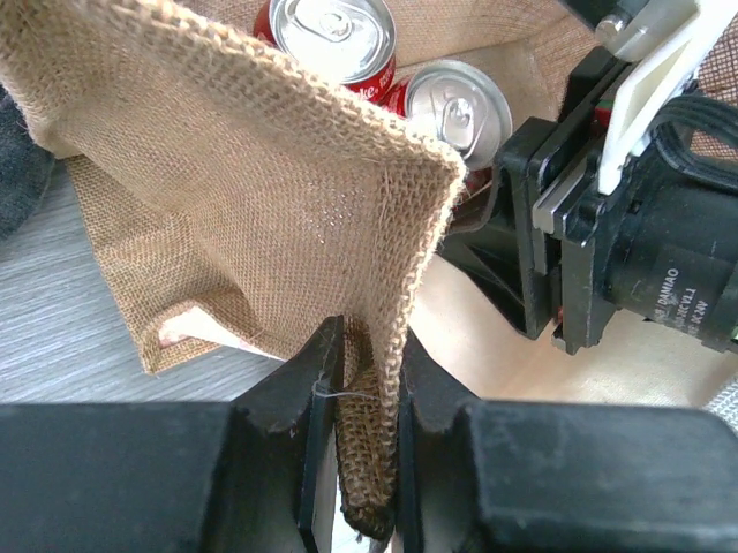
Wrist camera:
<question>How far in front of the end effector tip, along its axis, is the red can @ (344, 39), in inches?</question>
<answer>5 in</answer>
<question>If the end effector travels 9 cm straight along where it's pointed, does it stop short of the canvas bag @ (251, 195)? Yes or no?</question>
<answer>no</answer>
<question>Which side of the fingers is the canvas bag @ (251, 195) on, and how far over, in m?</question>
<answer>left 0.04 m</answer>
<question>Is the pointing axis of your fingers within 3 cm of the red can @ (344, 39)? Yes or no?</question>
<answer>no</answer>
